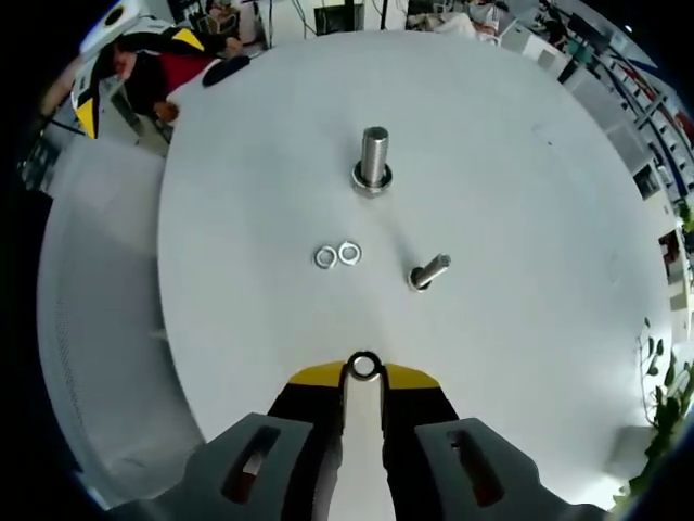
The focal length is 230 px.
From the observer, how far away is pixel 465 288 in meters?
0.182

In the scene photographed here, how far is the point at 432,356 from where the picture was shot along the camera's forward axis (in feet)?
0.551

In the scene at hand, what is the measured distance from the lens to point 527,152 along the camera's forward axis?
9.15 inches

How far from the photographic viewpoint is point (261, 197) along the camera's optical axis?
20.5 centimetres

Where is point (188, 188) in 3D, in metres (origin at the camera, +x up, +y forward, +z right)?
(0.093, 0.213, -0.202)

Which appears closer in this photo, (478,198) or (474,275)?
(474,275)

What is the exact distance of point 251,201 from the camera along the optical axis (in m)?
0.204

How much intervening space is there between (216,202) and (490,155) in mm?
321

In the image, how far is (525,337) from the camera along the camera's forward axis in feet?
0.556

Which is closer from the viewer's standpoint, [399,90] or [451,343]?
[451,343]

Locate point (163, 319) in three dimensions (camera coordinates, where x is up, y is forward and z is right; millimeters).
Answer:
(-57, 175, -202)

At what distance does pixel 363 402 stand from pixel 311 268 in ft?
0.381

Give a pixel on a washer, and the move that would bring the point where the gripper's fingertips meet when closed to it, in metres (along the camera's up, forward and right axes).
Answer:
[354, 365], offset (0.006, -0.005, -0.005)

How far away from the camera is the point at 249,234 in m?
0.195

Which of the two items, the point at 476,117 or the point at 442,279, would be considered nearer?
the point at 442,279

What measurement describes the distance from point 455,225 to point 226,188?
237mm

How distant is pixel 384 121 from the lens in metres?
0.234

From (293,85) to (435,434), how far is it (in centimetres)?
40.4
